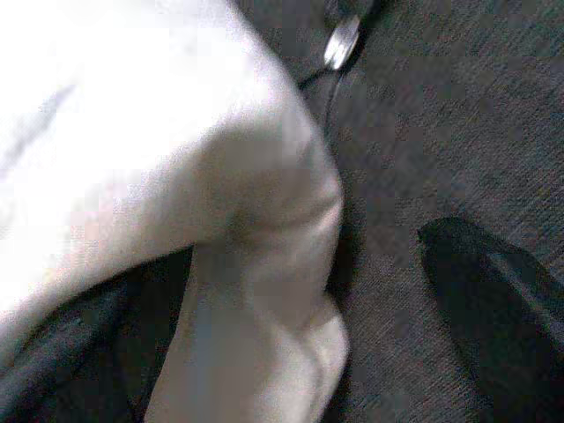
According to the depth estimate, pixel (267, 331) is one hundred four millimetres from the camera.
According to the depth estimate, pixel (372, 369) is one hundred twenty millimetres from the camera.
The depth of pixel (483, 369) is seventy-three millimetres.
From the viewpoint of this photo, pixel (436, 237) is ninety-five millimetres away.
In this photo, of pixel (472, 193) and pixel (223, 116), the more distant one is pixel (472, 193).
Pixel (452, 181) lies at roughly one hundred two millimetres from the camera.
